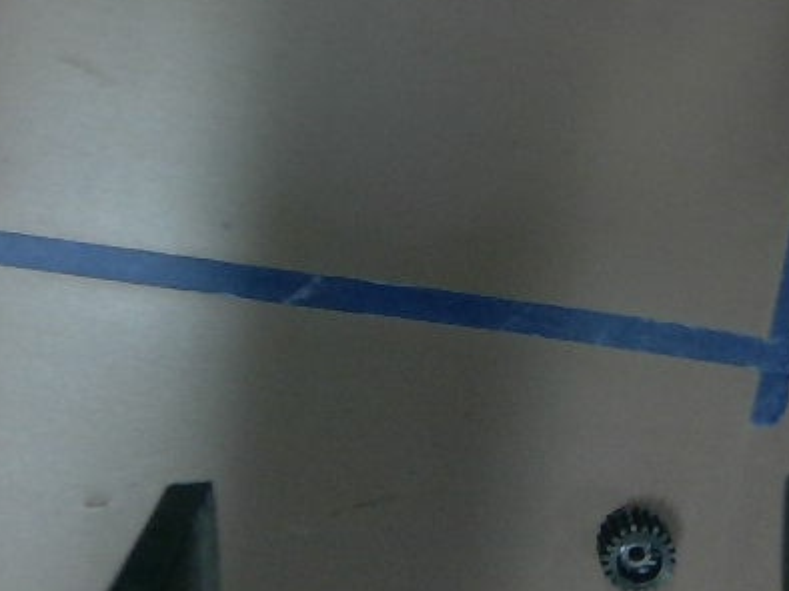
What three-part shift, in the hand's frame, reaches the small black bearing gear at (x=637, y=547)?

Head 5.1 cm to the right, 6.8 cm down and 10.8 cm forward.

